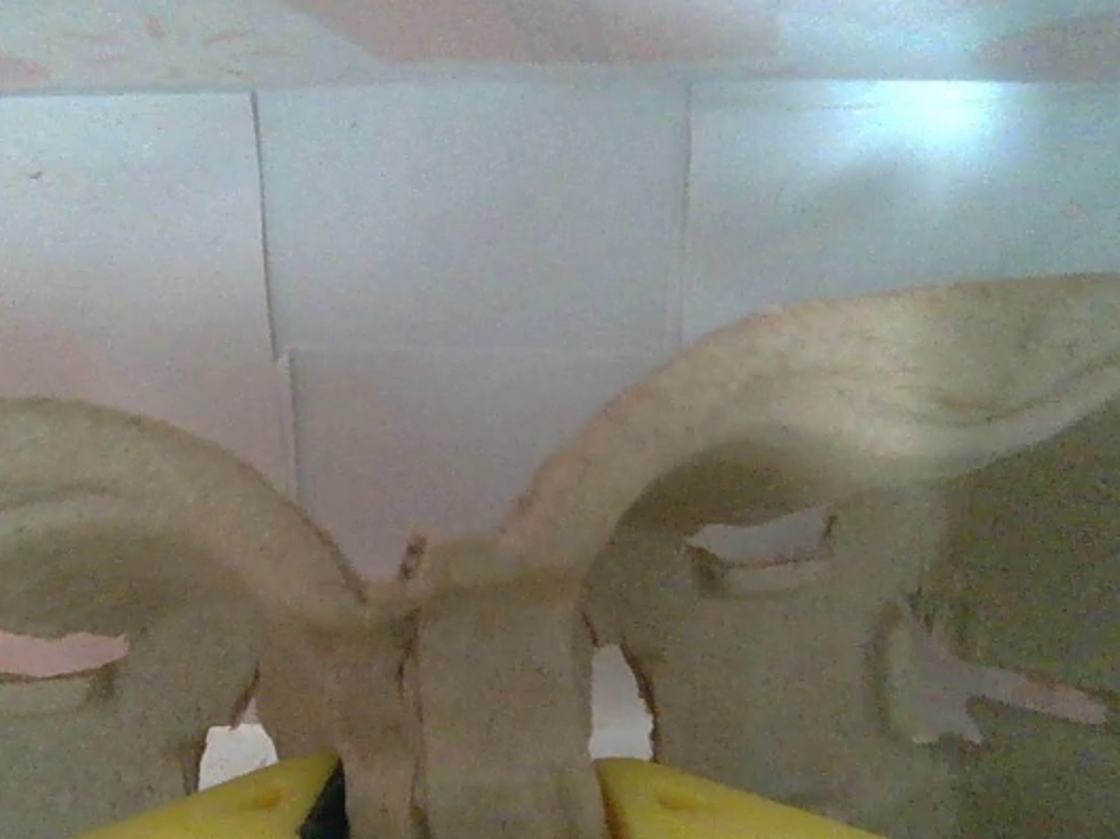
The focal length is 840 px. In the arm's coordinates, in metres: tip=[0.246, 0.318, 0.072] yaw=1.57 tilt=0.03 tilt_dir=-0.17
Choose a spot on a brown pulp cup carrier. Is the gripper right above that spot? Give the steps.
Brown pulp cup carrier: pixel (469, 661)
Going straight down, the gripper lands at: (461, 508)
Offset right in the picture ≈ 0.001 m
Offset up in the picture ≈ 0.027 m (as if seen from straight overhead; perspective puts the point's pixel below the landing spot)
Picture right, in the arm's axes = (cos(yaw), sin(yaw)) = (cos(1.57), sin(1.57)) = (0.001, 1.000)
Picture up, in the arm's axes = (-sin(yaw), cos(yaw)) = (-1.000, 0.001)
Move = offset right · picture right + offset up · picture up = 0.001 · (0.001, 1.000) + 0.027 · (-1.000, 0.001) = (-0.027, 0.001) m
Target = tip + move = (0.246, 0.318) + (-0.027, 0.001) = (0.219, 0.319) m
Distance to move = √((-0.027)² + 0.001²) = 0.027 m
Lined up (within 0.02 m)? 0.027 ≥ 0.02, so no
